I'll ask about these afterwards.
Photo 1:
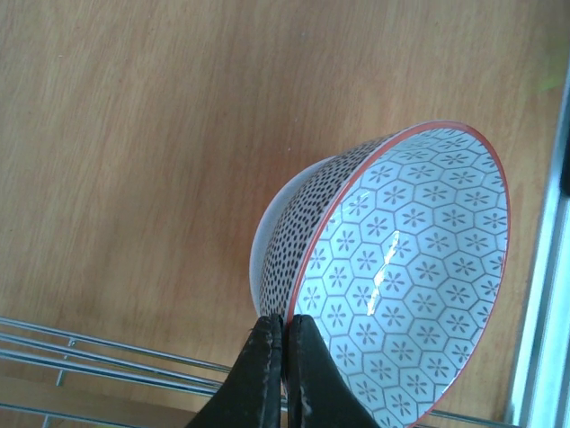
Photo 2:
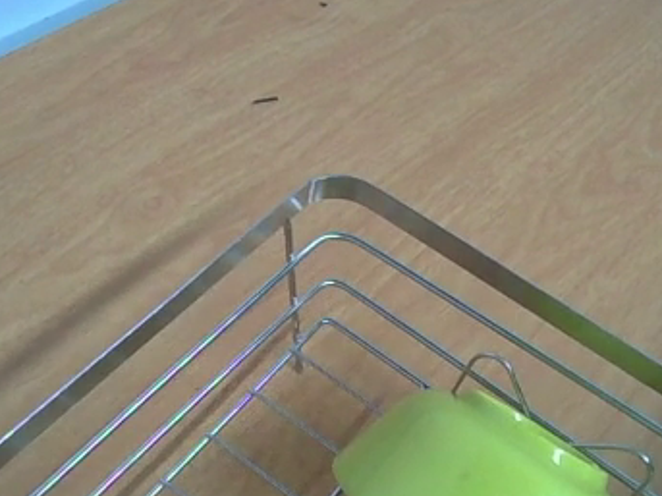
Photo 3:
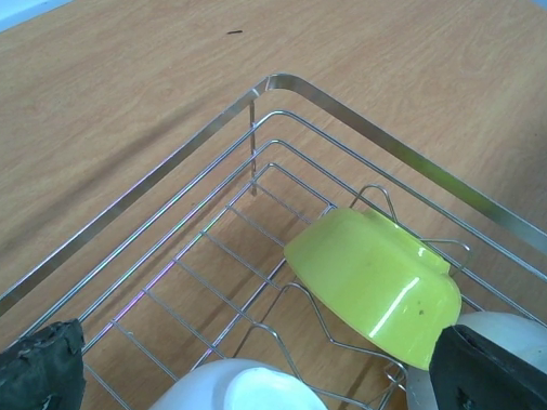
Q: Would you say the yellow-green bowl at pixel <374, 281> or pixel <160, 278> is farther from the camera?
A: pixel <160, 278>
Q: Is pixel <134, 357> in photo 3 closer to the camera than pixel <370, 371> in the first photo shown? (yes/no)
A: no
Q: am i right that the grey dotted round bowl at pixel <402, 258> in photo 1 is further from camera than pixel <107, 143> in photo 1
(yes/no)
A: no
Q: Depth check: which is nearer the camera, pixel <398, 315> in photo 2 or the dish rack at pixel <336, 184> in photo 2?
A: the dish rack at pixel <336, 184> in photo 2
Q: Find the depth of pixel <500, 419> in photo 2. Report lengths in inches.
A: 10.1 inches
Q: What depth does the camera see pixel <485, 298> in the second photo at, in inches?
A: 17.3 inches
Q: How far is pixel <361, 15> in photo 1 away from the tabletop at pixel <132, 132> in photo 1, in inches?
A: 6.7 inches
